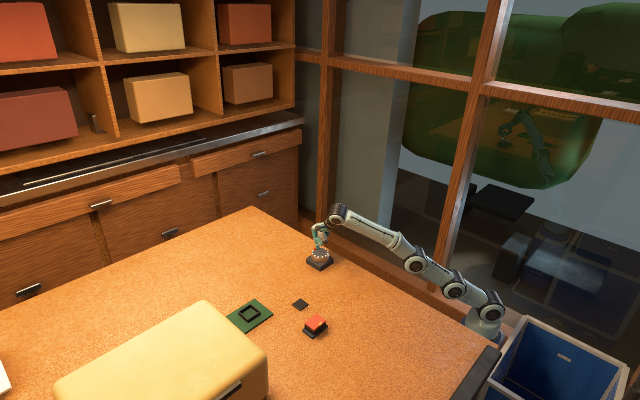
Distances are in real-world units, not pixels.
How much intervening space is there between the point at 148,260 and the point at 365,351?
1126 millimetres

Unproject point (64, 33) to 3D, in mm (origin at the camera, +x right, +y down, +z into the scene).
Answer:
(-1477, -962, 2216)

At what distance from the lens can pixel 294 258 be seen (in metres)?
1.917

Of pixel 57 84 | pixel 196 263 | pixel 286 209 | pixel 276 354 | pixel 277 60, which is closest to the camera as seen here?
pixel 276 354

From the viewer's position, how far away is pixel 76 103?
7.932ft

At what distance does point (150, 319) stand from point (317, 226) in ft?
2.534

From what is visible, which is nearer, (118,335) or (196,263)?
(118,335)

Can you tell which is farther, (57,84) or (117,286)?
(57,84)

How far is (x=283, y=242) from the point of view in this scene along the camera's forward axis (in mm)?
2035

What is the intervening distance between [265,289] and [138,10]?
1.686m

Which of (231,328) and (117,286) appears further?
(117,286)

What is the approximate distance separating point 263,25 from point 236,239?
1618mm

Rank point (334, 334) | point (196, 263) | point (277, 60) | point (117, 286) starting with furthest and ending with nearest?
point (277, 60) > point (196, 263) > point (117, 286) > point (334, 334)

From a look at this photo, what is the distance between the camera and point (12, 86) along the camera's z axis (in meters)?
2.158

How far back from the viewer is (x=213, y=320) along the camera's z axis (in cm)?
127.8

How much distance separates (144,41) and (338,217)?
1.566 meters

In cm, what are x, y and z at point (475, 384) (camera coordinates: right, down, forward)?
(52.6, 62.4, 129.7)

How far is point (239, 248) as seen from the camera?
6.481ft

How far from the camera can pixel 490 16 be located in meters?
2.056

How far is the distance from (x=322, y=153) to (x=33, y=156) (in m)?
1.993

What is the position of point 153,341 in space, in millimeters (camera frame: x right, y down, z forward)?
(-519, 441, 1195)

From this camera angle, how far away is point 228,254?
192.8 centimetres

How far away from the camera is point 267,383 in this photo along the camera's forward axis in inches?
48.09
